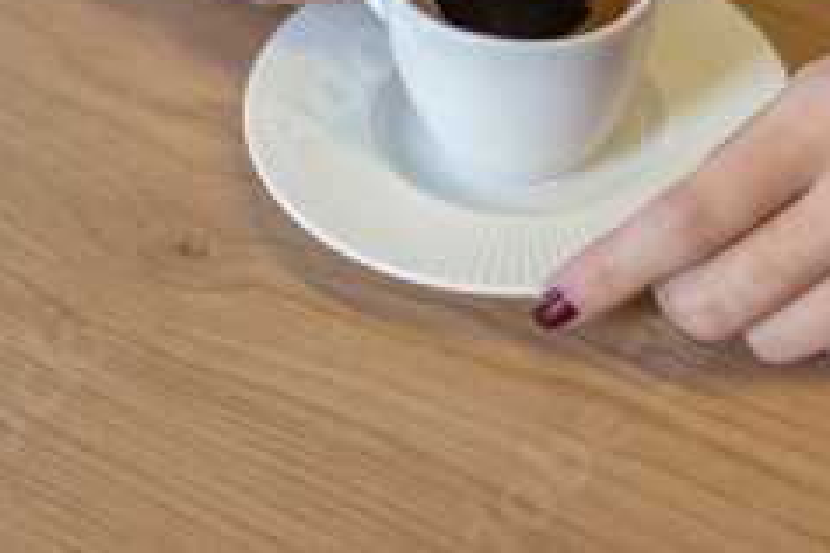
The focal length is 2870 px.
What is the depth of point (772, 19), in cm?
71.2
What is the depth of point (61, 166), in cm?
67.2
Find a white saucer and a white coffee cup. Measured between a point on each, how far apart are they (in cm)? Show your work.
White saucer: pixel (450, 215), depth ≈ 65.2 cm
White coffee cup: pixel (502, 71), depth ≈ 63.8 cm
Gap across the image ≈ 3.5 cm
Depth gap = 65.2 − 63.8 = 1.4 cm
Distance = √(gap across the image² + depth gap²) = √(3.5² + 1.4²) = 3.8 cm
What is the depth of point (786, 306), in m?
0.63
